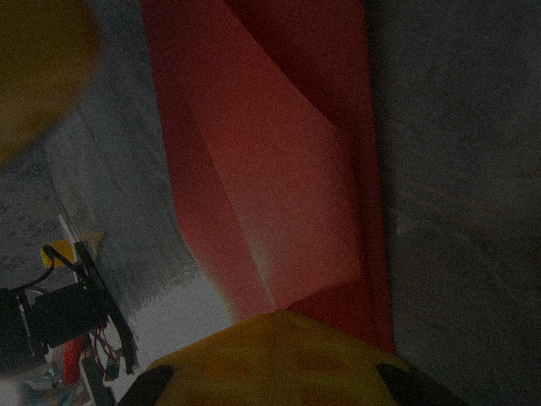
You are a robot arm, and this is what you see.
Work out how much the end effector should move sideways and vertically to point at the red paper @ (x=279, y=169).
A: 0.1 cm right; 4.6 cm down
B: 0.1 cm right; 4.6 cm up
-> B
